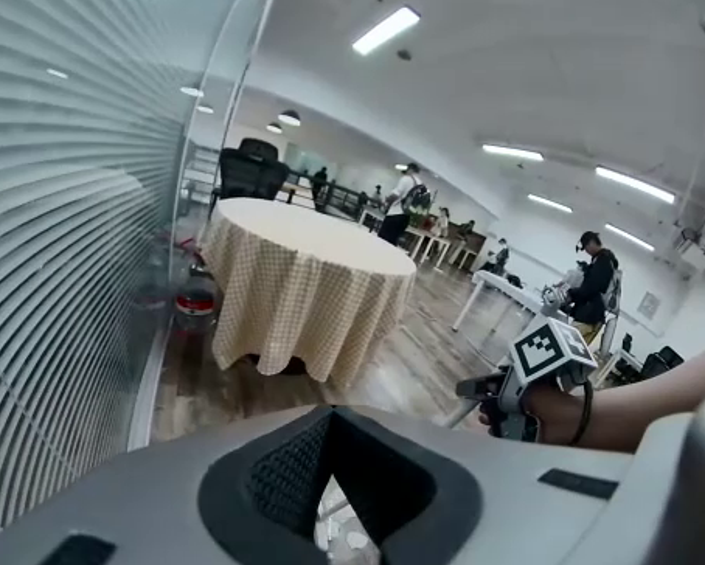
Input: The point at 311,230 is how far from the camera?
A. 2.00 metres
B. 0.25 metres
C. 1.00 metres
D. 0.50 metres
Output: C
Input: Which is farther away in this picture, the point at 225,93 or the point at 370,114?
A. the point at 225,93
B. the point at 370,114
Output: B
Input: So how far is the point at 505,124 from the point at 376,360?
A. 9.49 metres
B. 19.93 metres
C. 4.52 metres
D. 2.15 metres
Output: C
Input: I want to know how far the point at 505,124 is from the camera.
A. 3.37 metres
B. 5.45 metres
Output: A
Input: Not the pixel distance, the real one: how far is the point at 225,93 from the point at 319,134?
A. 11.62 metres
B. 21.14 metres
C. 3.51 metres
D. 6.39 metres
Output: C
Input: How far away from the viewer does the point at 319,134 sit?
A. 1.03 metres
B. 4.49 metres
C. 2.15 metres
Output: B
